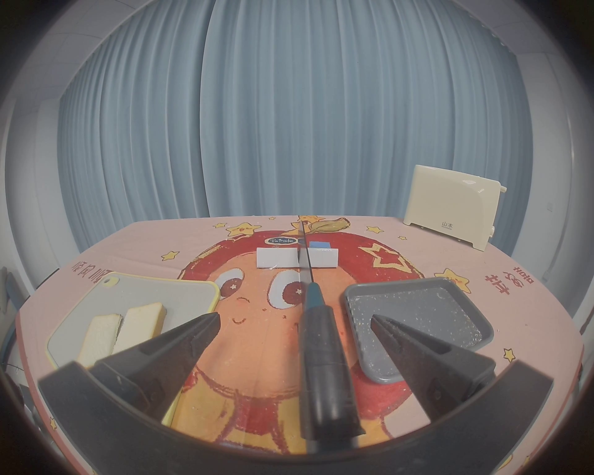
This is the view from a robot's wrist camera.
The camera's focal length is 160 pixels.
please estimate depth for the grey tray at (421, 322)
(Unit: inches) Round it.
roughly 5 in
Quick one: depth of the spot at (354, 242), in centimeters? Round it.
roughly 30 cm
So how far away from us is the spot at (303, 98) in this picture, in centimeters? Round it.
roughly 69 cm
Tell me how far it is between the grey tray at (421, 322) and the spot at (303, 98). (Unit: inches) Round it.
roughly 40 in
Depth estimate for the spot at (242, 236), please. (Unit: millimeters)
roughly 331 mm
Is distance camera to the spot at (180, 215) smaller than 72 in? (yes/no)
yes
